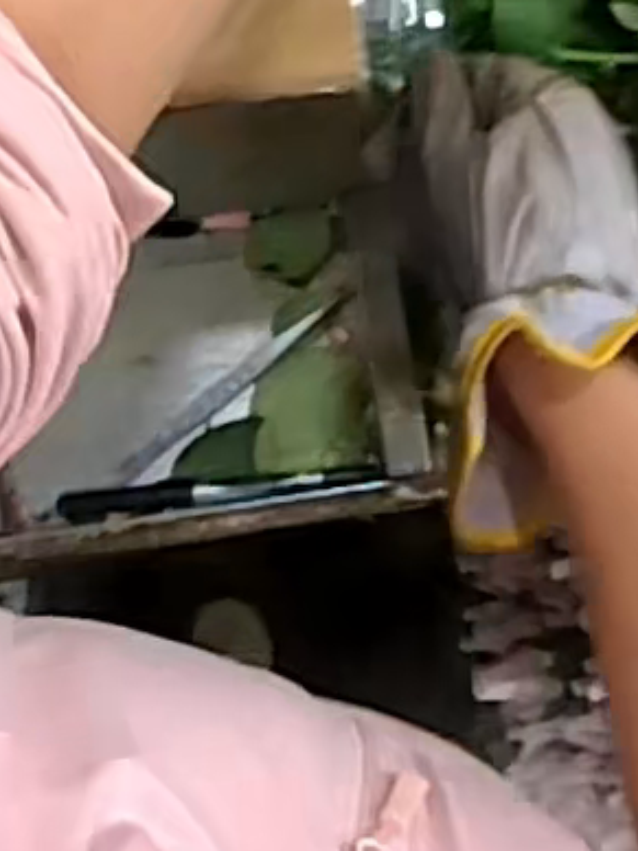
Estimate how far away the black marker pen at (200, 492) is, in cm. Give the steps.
Edge pixels: (54, 511), (383, 469)
Actual span parallel to the image plane ≈ 15.0 cm
Span in pixels = √((383 − 54)² + (511 − 469)²) = 332 px
Focal length ≈ 1300 px
Depth = focal length × actual span / span in pixels = 1300 × 15.0 / 332 = 58.7 cm
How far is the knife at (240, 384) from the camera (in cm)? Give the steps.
Edge pixels: (119, 482), (336, 293)
Actual span parallel to the image plane ≈ 13.1 cm
Span in pixels = √((336 − 119)² + (482 − 293)²) = 288 px
Depth = focal length × actual span / span in pixels = 1300 × 13.1 / 288 = 59.1 cm
